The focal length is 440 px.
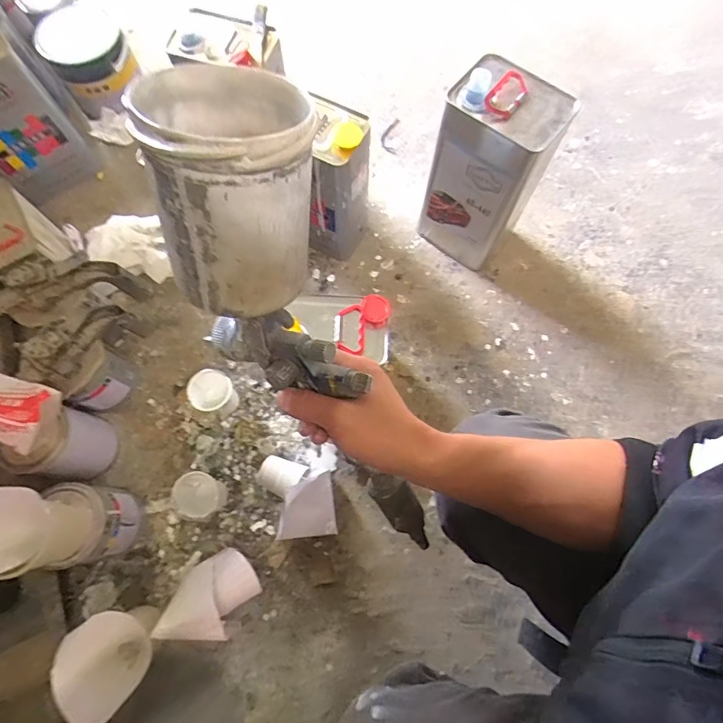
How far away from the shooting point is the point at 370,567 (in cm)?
70.7

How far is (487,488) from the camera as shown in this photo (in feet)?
1.10

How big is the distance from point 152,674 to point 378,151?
1.02 meters

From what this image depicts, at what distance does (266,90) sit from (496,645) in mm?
762

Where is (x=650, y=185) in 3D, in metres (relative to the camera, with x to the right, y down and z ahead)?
(0.614, -0.374, 0.944)

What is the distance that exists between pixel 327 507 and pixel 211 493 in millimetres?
181

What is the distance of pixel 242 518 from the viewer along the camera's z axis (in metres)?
0.72

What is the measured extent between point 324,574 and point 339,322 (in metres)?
0.40

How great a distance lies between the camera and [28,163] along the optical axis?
2.733 ft

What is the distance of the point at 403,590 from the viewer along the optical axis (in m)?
0.70

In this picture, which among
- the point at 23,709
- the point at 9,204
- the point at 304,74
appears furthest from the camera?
the point at 304,74

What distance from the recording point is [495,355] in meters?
0.82

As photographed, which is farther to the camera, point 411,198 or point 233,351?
point 411,198

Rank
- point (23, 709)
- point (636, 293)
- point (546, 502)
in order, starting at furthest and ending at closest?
point (636, 293), point (23, 709), point (546, 502)

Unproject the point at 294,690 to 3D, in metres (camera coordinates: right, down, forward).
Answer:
(-0.098, 0.482, 0.651)

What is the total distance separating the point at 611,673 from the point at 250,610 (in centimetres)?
59.9

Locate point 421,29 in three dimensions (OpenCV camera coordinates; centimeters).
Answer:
(12.0, -65.8, 87.9)

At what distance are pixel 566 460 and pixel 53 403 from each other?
65.0cm

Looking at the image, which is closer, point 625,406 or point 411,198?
point 625,406

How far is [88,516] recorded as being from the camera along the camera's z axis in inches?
23.51

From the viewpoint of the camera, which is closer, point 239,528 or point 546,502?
point 546,502

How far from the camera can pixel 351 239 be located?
2.854 ft

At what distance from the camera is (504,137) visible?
0.60 meters
